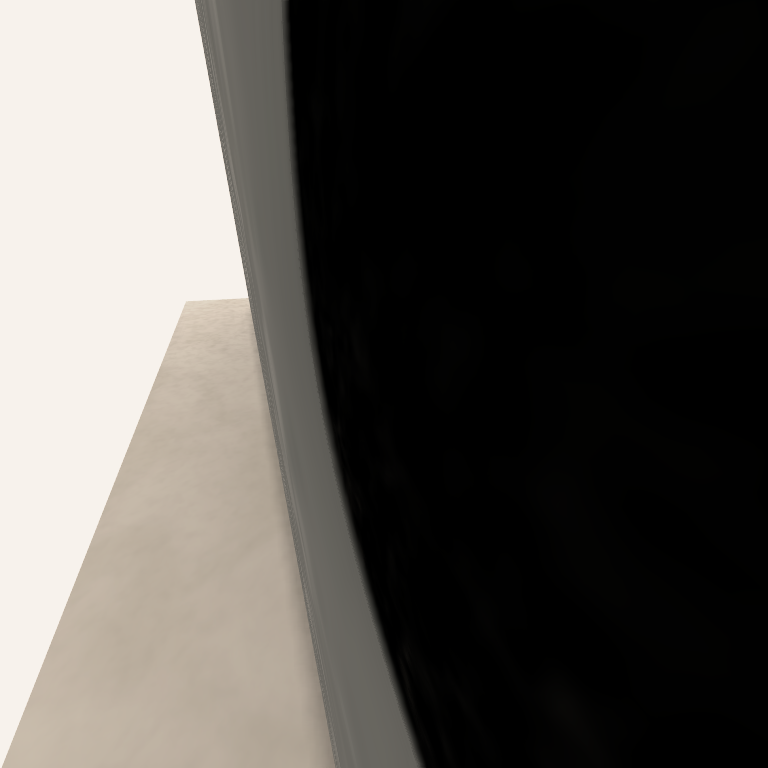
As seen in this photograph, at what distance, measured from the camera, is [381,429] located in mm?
245

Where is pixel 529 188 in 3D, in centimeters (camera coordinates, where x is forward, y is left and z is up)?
(8.9, -4.4, 5.9)

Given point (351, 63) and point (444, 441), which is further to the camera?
point (351, 63)

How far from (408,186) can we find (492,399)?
11.4cm

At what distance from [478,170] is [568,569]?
5.60 inches

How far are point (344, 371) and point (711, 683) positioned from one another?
29.3 centimetres

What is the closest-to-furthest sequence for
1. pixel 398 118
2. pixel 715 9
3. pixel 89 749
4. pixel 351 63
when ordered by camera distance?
pixel 715 9 < pixel 398 118 < pixel 351 63 < pixel 89 749

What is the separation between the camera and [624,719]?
0.09m

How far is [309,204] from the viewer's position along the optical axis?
0.34 meters

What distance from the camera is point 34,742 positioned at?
0.53 metres

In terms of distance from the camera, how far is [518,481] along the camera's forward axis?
0.11 m

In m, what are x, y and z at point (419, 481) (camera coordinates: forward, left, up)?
(0.194, -0.023, -0.064)

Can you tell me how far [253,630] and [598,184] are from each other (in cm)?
93.6

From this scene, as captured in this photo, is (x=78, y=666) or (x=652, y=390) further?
(x=78, y=666)

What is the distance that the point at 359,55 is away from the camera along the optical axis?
0.17m

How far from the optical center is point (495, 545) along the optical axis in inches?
5.22

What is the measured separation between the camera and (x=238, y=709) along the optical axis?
1.883ft

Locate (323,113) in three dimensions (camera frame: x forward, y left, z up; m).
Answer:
(0.246, 0.051, 0.227)

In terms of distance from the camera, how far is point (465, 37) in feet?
0.33

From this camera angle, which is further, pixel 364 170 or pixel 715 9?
pixel 364 170

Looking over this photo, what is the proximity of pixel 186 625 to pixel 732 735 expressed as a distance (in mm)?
945

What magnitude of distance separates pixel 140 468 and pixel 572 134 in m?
1.39

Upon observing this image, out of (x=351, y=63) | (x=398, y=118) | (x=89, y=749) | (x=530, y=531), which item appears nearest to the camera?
(x=530, y=531)
